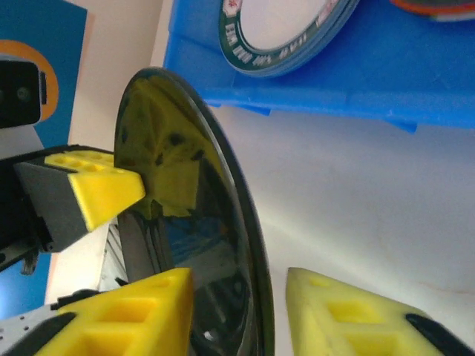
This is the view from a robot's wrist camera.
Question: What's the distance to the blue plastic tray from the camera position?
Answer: About 22.4 centimeters.

